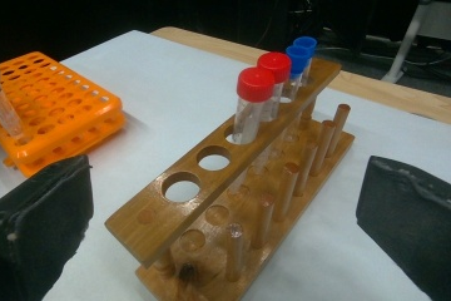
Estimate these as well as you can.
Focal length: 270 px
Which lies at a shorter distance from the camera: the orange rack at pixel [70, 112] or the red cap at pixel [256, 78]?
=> It looks like the red cap is nearer.
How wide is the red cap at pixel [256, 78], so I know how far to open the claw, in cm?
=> The red cap at pixel [256, 78]: about 1.9 centimeters.
